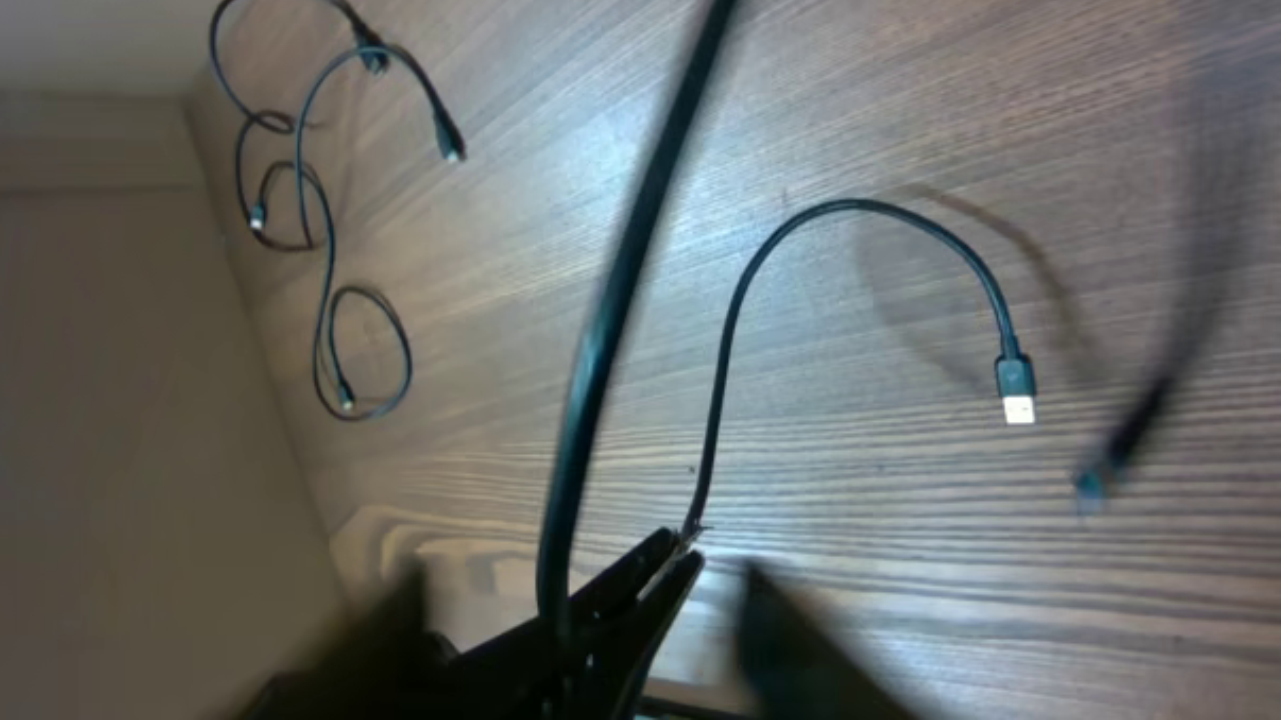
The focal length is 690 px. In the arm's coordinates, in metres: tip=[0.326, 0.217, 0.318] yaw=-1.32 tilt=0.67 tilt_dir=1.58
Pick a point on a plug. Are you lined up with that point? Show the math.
Plug: pixel (1014, 368)
Going straight down, the gripper lands at: (997, 265)
Gap right in the picture: about 0.016 m
Gap up in the picture: about -0.050 m
Picture right, in the arm's axes = (cos(yaw), sin(yaw)) = (cos(-1.32), sin(-1.32)) = (0.248, -0.969)
Picture up, in the arm's axes = (-sin(yaw), cos(yaw)) = (0.969, 0.248)
Move = gap right * picture right + gap up * picture up = 0.016 * (0.248, -0.969) + (-0.050) * (0.969, 0.248) = (-0.044, -0.028) m
New position = tip + move = (0.326, 0.217) + (-0.044, -0.028) = (0.282, 0.189) m
Distance to move = sqrt((-0.044)^2 + (-0.028)^2) = 0.052 m
Lined up (within 0.02 m)? 0.052 >= 0.02, so no
